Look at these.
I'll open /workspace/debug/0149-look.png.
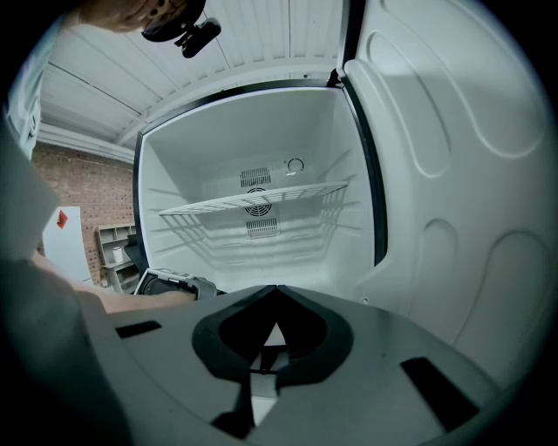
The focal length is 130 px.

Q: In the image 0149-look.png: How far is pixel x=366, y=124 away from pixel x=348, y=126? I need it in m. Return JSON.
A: {"result_m": 0.051}
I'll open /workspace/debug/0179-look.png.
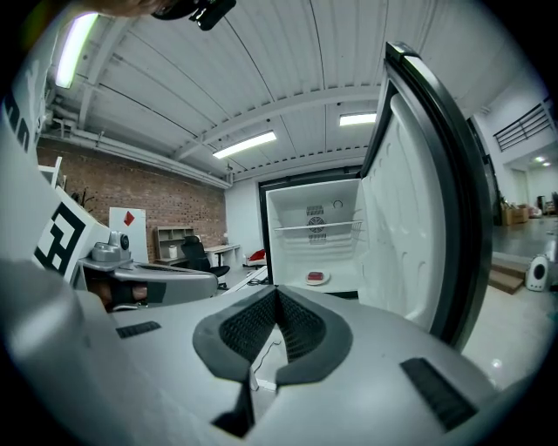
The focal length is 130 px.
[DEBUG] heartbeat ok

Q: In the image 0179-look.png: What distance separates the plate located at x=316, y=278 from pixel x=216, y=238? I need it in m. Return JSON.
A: {"result_m": 3.706}
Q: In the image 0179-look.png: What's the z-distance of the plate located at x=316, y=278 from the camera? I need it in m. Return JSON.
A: {"result_m": 0.556}
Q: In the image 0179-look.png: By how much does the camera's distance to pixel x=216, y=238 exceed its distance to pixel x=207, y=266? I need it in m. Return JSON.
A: {"result_m": 1.585}
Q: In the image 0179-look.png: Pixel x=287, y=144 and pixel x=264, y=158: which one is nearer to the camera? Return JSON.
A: {"result": "pixel x=287, y=144"}
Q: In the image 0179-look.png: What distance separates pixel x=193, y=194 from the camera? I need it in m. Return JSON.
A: {"result_m": 3.067}
